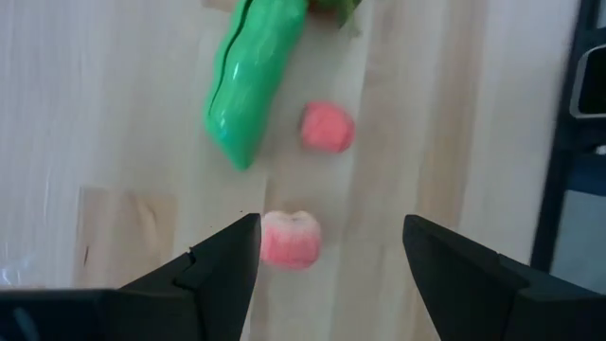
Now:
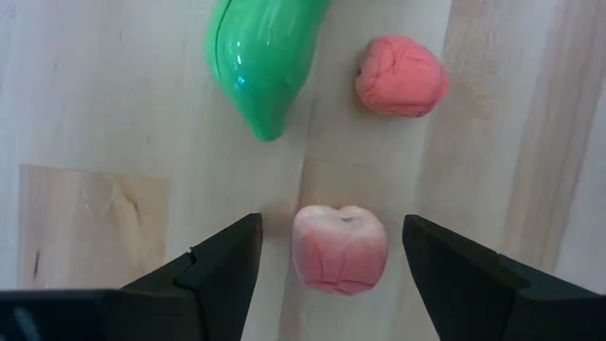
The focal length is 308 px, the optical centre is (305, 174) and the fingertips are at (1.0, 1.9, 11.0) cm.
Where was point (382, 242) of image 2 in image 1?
[317, 234]
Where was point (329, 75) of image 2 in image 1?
[282, 126]
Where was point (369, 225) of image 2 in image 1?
[309, 223]
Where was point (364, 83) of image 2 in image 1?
[303, 133]
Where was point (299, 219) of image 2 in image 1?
[264, 220]
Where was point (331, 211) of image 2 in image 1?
[286, 214]
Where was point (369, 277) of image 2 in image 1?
[310, 256]
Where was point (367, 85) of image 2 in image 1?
[306, 134]
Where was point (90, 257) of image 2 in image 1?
[122, 250]
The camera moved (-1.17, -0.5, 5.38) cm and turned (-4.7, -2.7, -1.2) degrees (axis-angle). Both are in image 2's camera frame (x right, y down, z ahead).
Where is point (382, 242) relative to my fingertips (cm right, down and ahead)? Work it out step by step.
In image 1: (317, 234)
Lens distortion: small
Without the rotation = (317, 234) rotated by (4.7, 2.7, 1.2) degrees = (330, 209)
Shift in x = 330 − 382 = -52 px
Pixels from centre = 330 − 305 = 25 px
Depth = (focal length × move right − pixels from centre × move ahead) ÷ shift = (308 × (-1.17) − 25 × 5.38) ÷ (-52) = (-360.36 − 134.5) ÷ (-52) = -494.86 ÷ (-52) = 9.5 cm
Right of the camera = (x − centre x) × depth ÷ focal length = (382 − 305) × 9.5 ÷ 308 = 2.4 cm
Down from the camera = (y − centre y) × depth ÷ focal length = (242 − 174) × 9.5 ÷ 308 = 2.1 cm
Offset = (right, down, depth) − fingertips = (2.4, 2.1, 9.5) − (1.0, 1.9, 11.0) = (1.4, 0.2, -1.5) cm
Between the fingers? yes
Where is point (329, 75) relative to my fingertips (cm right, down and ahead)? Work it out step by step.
In image 1: (282, 126)
Lens distortion: small
Without the rotation = (282, 126) rotated by (4.7, 2.7, 1.2) degrees = (298, 100)
Shift in x = 298 − 329 = -31 px
Pixels from centre = 298 − 305 = -7 px
Depth = (focal length × move right − pixels from centre × move ahead) ÷ shift = (308 × (-1.17) − (-7) × 5.38) ÷ (-31) = (-360.36 − (-37.66)) ÷ (-31) = -322.7 ÷ (-31) = 10.4 cm
Right of the camera = (x − centre x) × depth ÷ focal length = (329 − 305) × 10.4 ÷ 308 = 0.8 cm
Down from the camera = (y − centre y) × depth ÷ focal length = (75 − 174) × 10.4 ÷ 308 = -3.3 cm
Offset = (right, down, depth) − fingertips = (0.8, -3.3, 10.4) − (1.0, 1.9, 11.0) = (-0.2, -5.2, -0.6) cm
Between the fingers? no
